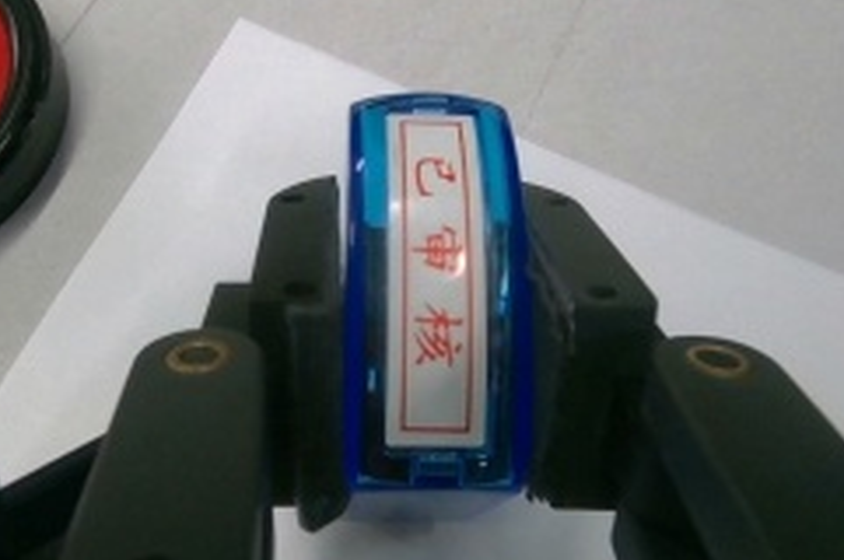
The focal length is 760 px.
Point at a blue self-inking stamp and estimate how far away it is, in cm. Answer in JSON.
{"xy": [439, 309], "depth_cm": 9.4}
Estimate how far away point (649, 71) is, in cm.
15.4
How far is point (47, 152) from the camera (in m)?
0.142
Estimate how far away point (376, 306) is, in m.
0.095
